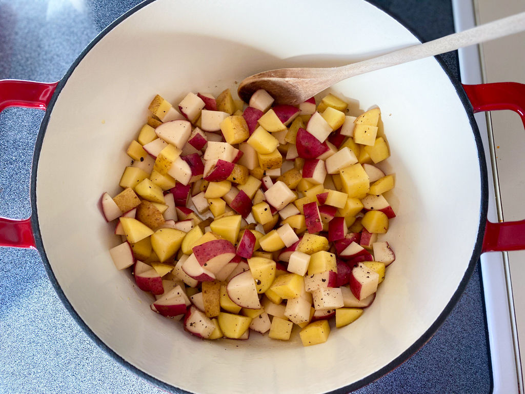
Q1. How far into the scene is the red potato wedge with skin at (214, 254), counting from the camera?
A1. roughly 42.7 centimeters

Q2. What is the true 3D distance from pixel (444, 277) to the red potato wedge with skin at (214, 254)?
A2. roughly 16.6 centimeters

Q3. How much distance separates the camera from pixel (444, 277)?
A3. roughly 39.5 centimeters

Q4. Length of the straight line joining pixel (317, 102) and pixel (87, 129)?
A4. roughly 19.3 centimeters

